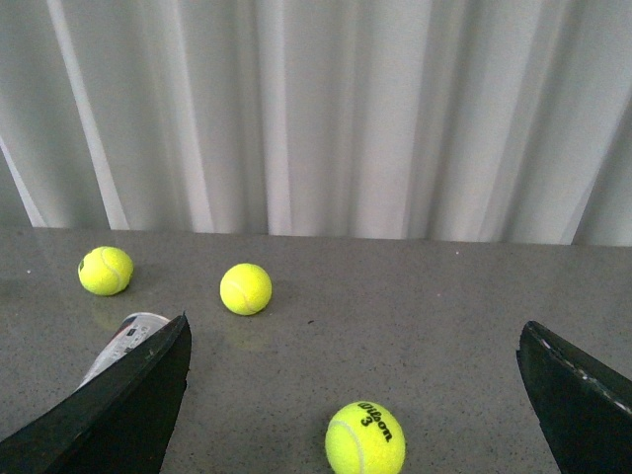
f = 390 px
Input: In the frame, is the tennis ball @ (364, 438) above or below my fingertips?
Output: below
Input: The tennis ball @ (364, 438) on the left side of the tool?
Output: nope
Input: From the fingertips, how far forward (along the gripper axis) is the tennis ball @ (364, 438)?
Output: about 11.6 centimeters
